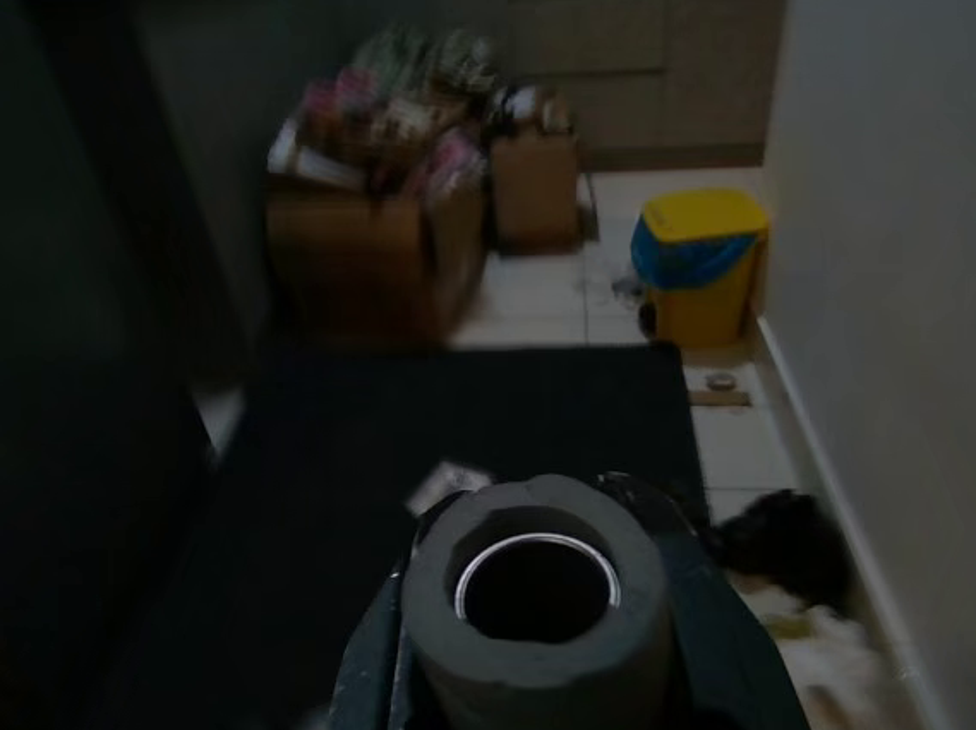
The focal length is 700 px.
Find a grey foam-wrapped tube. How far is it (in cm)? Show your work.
Location: (546, 679)
Edge pixels: (412, 640), (669, 640)
Size in pixels = 669 - 412 = 257 px
Real size ≈ 2.4 cm
Distance from the camera = focal length * real size / size in pixels = 700 * 2.4 / 257 = 6.5 cm
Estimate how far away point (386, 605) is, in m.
0.074
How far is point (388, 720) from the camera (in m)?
0.066
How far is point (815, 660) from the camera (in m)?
0.881
